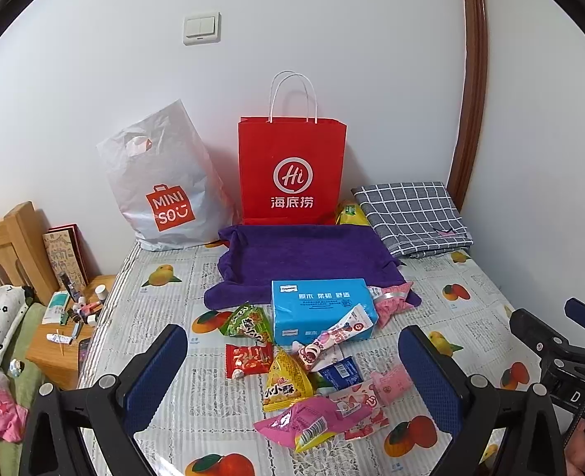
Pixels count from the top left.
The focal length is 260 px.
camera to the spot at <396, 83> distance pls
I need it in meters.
about 0.566 m
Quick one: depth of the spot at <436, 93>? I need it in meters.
about 0.588 m
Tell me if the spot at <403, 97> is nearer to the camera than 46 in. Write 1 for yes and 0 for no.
1
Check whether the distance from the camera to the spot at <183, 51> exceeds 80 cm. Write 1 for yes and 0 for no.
0
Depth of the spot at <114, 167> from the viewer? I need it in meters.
about 0.414 m
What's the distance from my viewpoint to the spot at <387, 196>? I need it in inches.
about 26.2 in
